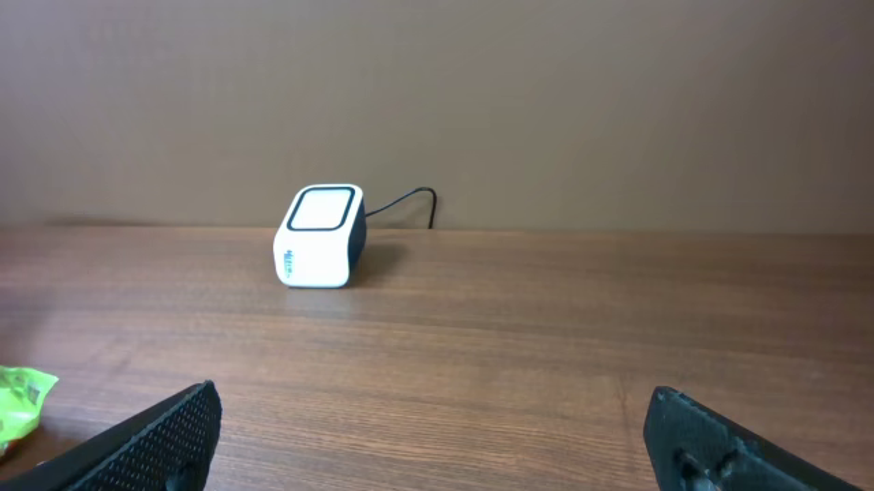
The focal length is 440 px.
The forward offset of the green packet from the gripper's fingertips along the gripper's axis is 173 mm.
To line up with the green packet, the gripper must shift left.
